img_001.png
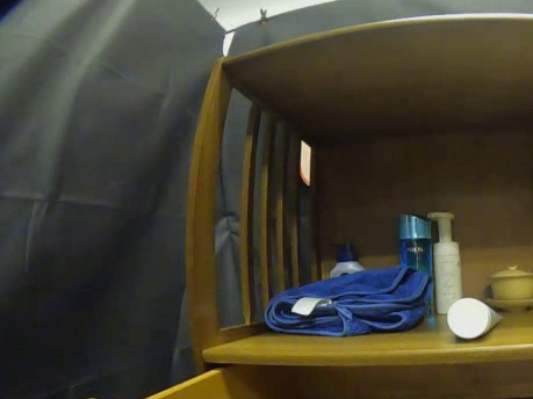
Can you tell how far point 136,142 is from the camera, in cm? ~106.2 centimeters
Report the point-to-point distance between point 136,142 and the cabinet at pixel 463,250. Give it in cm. ~92.5 centimeters
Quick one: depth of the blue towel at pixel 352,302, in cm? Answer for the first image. ~40.7 centimeters
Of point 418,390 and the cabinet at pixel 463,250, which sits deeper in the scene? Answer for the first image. The cabinet at pixel 463,250
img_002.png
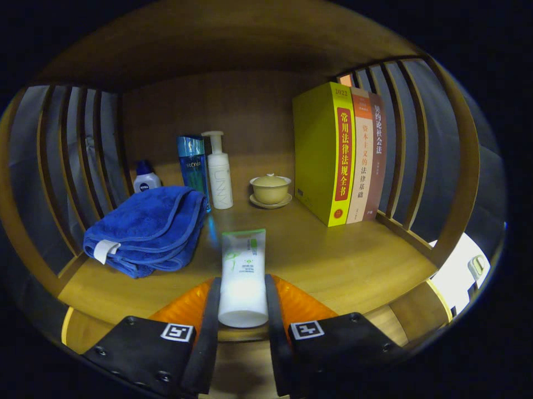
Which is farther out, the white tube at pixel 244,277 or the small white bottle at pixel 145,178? The small white bottle
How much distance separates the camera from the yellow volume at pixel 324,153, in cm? ~29.3 centimeters
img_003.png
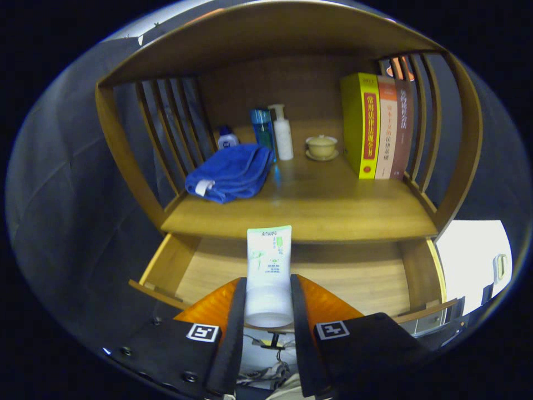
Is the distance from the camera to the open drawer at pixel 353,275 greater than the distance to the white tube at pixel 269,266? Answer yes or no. Yes
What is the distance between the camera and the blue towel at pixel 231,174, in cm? ~38.0 centimeters
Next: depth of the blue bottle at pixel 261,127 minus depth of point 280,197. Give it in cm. ~7.3 centimeters
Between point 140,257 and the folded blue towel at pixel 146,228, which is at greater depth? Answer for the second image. The folded blue towel at pixel 146,228
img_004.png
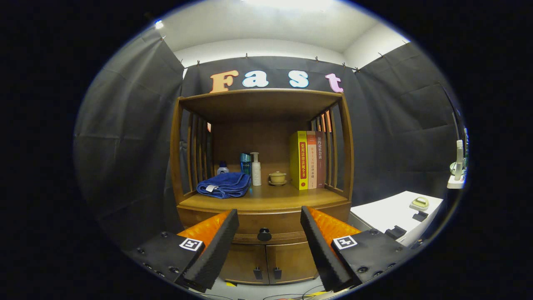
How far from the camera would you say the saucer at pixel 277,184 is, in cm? ~65.1 centimeters
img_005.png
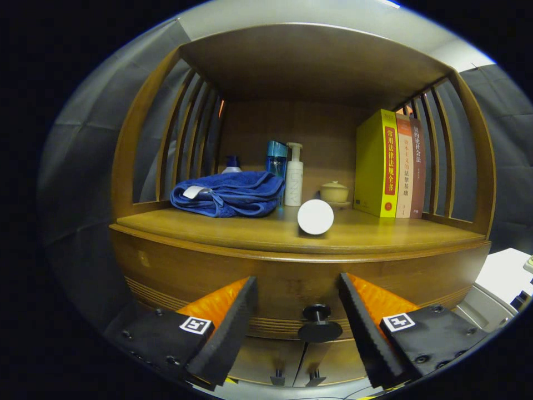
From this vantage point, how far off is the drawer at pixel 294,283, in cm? ~14.7 centimeters
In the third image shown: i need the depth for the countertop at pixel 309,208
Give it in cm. ~33.2 centimeters
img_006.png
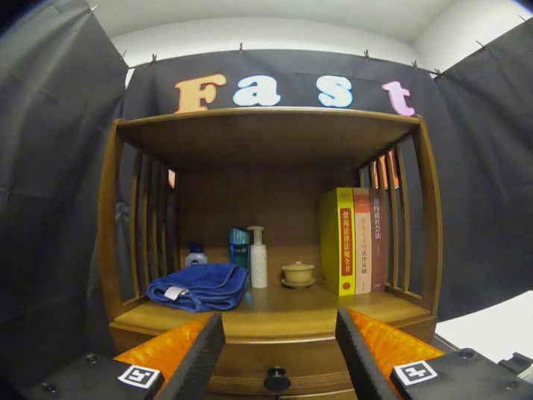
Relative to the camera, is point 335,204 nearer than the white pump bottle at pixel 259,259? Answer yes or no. Yes
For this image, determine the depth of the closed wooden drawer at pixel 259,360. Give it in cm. ~29.4 centimeters
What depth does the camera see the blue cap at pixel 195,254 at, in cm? ~65.1 centimeters
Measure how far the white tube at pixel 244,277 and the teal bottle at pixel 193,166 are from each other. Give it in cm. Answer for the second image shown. ~27.8 centimeters
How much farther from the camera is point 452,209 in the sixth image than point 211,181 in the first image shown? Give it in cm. 49.1 centimeters
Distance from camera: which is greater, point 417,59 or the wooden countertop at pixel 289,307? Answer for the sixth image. Point 417,59
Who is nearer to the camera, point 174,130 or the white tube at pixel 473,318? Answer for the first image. The white tube at pixel 473,318
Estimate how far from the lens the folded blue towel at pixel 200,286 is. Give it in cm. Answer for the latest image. ~44.4 centimeters
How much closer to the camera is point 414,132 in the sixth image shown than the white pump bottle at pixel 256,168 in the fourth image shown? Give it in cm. 26.6 centimeters
